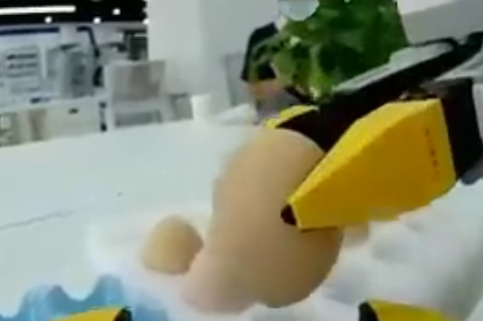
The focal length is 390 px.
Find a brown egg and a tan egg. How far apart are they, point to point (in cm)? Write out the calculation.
Brown egg: at (172, 247), depth ≈ 23.0 cm
Tan egg: at (256, 259), depth ≈ 10.3 cm
Offset in the image plane ≈ 5.9 cm
Depth offset = 23.0 − 10.3 = 12.7 cm
Straight-line distance = √(offset in the image plane² + depth offset²) = √(5.9² + 12.7²) = 14.0 cm
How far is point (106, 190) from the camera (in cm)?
50.6
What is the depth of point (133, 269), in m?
0.227
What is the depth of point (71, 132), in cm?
263.0
